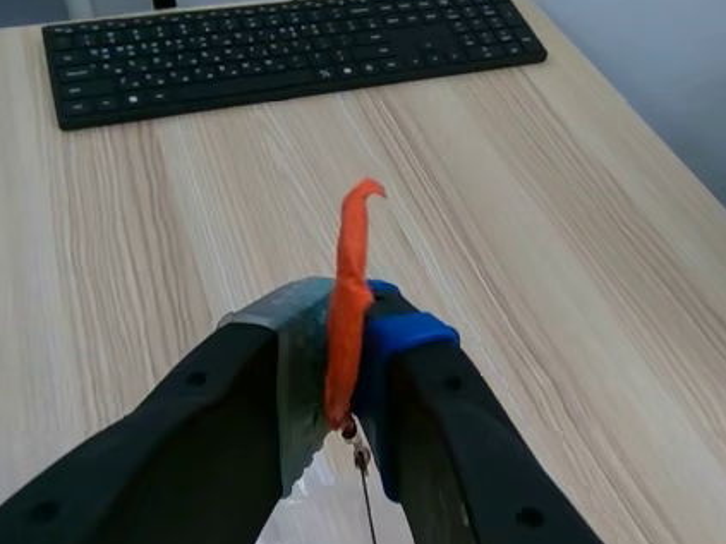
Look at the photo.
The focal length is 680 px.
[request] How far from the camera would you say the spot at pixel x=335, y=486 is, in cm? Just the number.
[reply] 34.5
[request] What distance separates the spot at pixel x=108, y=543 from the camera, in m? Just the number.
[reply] 0.066
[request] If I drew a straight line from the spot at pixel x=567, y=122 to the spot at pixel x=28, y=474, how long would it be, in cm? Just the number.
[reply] 45.5
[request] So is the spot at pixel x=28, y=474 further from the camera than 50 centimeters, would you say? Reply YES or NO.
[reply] NO
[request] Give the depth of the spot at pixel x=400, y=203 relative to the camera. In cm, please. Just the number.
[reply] 47.9
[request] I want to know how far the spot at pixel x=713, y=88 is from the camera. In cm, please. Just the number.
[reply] 66.5
